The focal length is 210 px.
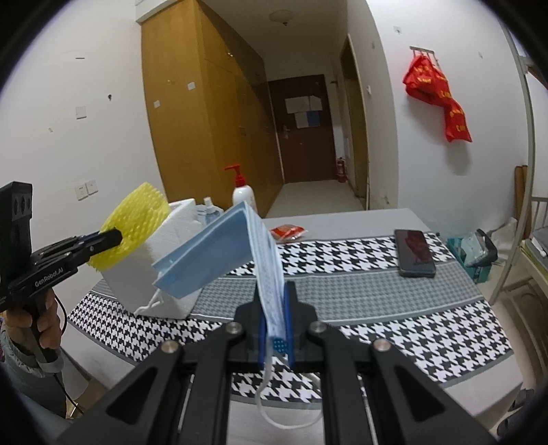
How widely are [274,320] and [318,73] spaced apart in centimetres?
414.3

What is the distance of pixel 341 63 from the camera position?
1.965 metres

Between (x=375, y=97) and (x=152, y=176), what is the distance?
193.6cm

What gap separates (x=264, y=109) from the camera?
2.935m

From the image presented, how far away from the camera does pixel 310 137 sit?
11.659 ft

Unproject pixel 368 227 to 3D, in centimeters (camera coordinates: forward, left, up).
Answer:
(50.2, -24.2, 1.3)

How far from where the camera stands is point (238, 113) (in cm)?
188.0

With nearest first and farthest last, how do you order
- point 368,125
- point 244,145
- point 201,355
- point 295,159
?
1. point 201,355
2. point 368,125
3. point 244,145
4. point 295,159

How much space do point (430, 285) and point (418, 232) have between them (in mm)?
174

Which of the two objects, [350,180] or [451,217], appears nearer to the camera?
[451,217]

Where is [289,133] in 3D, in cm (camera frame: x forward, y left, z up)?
(358.7, -27.2, 185.0)

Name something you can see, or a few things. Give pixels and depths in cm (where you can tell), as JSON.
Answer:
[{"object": "dark phone", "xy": [414, 252], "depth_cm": 35.4}, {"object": "blue face mask", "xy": [219, 250], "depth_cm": 14.3}, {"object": "white pump bottle", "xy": [242, 195], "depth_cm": 46.7}, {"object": "red bag", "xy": [435, 92]}, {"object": "red packet", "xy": [289, 231], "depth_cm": 50.1}, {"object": "small clear bottle", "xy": [210, 211]}]

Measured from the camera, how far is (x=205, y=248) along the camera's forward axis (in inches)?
5.46

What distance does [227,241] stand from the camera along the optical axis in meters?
0.142

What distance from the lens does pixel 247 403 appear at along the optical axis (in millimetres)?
183

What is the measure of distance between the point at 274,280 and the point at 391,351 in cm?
6.5

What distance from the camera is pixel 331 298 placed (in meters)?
0.320

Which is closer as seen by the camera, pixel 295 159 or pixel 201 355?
pixel 201 355
